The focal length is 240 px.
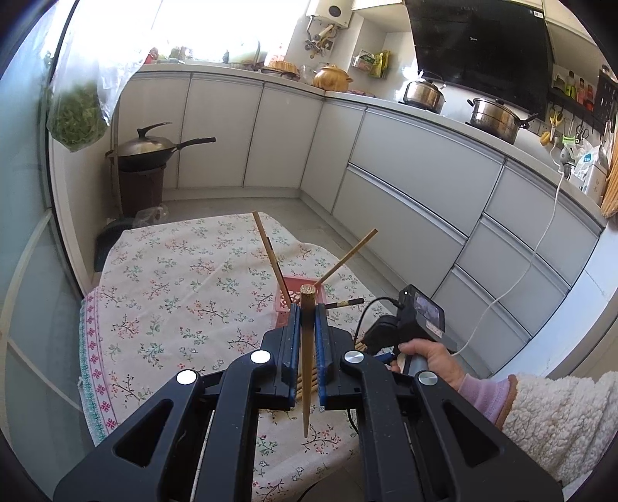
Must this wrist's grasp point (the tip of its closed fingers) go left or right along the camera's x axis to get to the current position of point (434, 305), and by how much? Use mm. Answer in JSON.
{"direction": "right", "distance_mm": 203}

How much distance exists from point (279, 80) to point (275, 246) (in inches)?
41.22

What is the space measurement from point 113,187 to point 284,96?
1007 millimetres

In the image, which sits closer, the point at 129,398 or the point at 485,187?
the point at 129,398

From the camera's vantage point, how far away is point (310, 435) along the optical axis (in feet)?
0.856

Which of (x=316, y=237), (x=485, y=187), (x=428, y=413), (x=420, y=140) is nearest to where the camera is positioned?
(x=428, y=413)

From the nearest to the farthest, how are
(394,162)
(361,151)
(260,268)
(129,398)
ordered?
1. (129,398)
2. (260,268)
3. (394,162)
4. (361,151)

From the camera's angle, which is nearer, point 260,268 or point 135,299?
point 135,299

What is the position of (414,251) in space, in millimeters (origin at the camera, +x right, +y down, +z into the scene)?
(435, -4, 918)

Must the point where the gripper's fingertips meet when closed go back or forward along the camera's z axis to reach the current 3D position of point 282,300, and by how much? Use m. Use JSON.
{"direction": "forward", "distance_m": 0.224}

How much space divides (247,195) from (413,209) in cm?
99.6

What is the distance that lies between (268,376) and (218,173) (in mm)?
1374

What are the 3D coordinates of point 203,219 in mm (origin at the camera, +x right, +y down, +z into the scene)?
(-299, -95, 627)

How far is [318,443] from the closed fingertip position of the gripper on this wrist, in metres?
0.260

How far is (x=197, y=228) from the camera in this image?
0.581 m

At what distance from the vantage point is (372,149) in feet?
3.371

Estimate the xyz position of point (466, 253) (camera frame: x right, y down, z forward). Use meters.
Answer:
(0.565, 0.004, 0.719)

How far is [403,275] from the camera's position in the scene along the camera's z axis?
3.203 ft

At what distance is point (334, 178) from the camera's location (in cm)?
129.4

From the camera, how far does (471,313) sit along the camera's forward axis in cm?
70.6

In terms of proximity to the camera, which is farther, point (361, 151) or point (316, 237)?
point (316, 237)

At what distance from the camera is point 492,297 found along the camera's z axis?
2.082ft

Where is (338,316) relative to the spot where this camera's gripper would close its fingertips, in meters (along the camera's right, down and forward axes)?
(0.060, 0.097, 0.344)

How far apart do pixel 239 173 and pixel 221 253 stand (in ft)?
3.082

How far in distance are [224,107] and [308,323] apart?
1.283 meters

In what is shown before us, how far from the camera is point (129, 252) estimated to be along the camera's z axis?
0.439m

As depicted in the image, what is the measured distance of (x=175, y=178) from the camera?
1122mm
